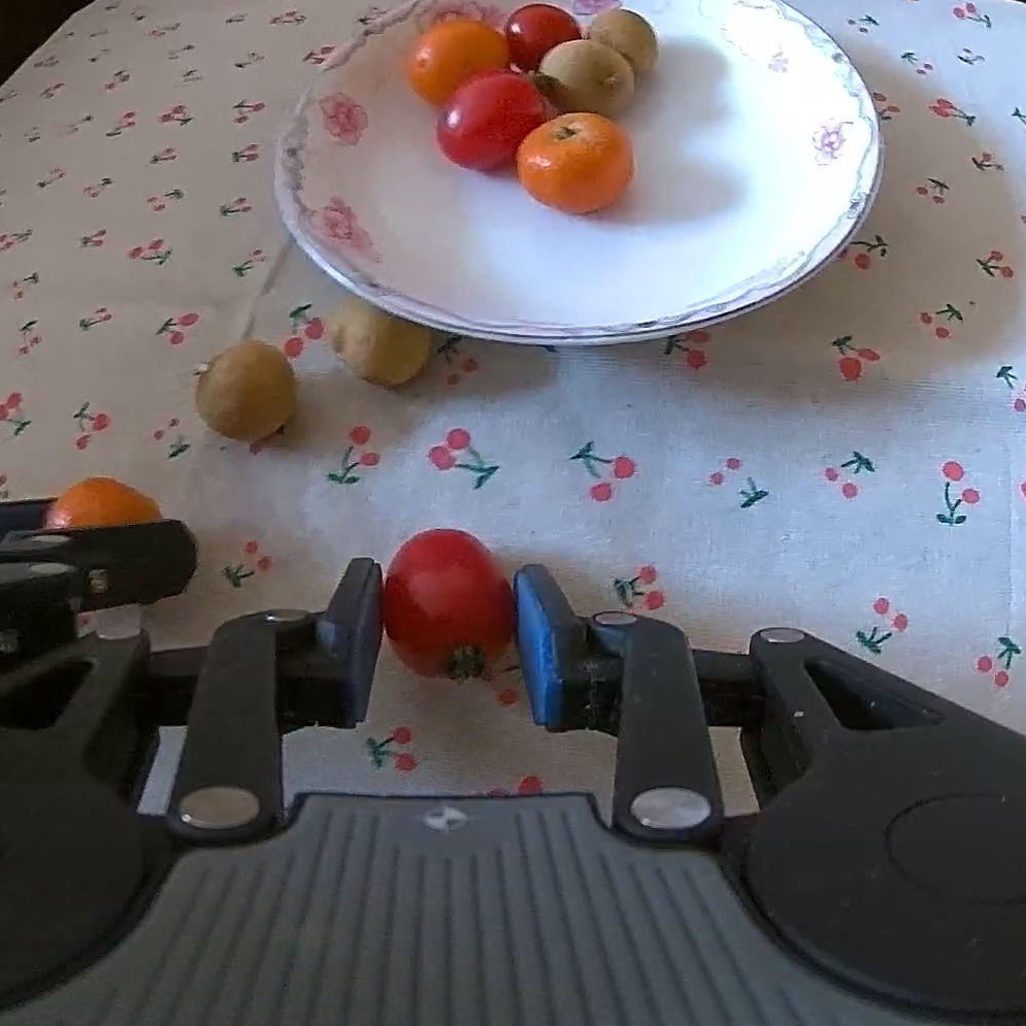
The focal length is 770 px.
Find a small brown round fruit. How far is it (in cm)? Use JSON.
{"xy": [243, 390], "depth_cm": 20.3}
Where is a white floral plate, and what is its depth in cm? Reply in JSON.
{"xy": [754, 121], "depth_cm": 23.2}
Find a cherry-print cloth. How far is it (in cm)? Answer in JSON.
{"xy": [978, 460], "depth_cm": 16.9}
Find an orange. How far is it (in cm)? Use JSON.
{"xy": [576, 167], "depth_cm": 21.3}
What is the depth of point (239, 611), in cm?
19.3
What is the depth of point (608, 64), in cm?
23.2
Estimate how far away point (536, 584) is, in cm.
13.0
